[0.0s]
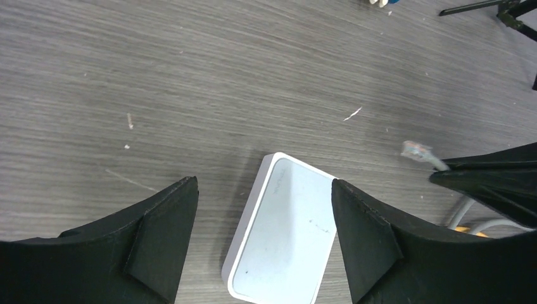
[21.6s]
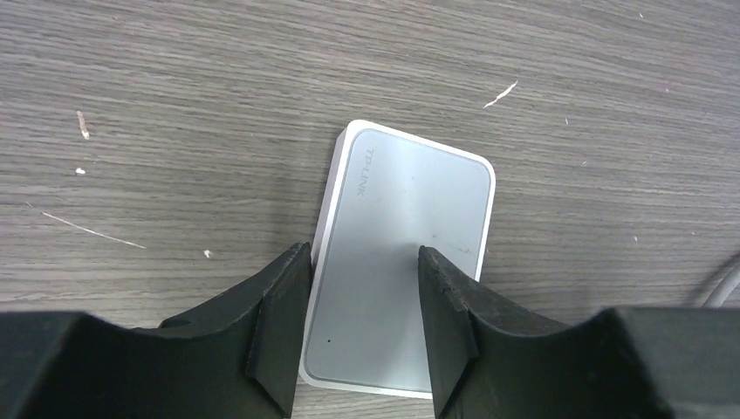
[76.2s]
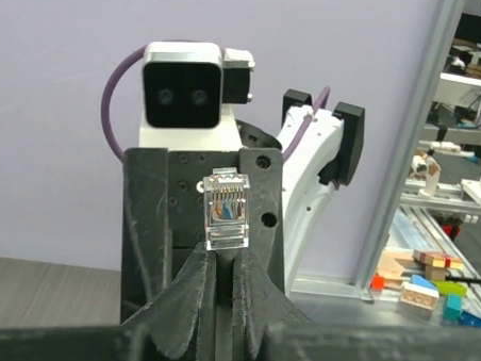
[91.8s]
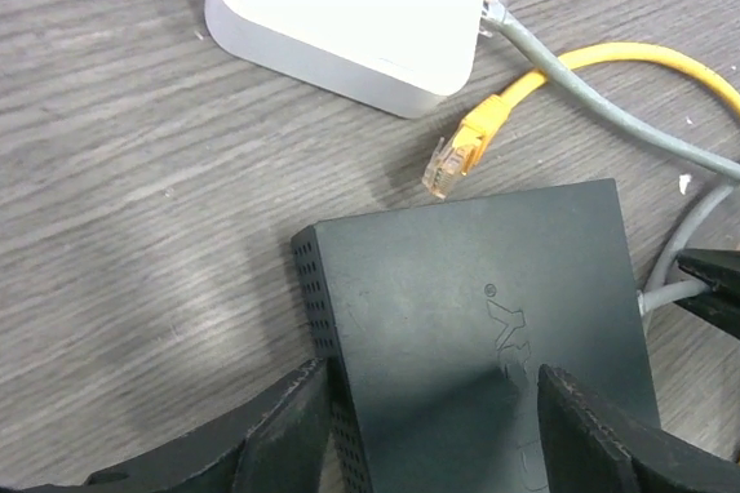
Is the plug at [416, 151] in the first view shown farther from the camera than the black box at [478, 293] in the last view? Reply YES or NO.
YES.

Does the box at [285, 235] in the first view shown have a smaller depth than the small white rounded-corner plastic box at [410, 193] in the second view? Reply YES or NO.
NO.

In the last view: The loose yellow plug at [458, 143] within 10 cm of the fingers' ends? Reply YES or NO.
YES.

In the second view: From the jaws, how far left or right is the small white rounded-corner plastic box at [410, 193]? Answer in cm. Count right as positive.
1.9

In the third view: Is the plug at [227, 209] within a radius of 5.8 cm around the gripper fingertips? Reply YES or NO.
YES.

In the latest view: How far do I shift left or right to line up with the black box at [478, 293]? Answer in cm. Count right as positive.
1.2

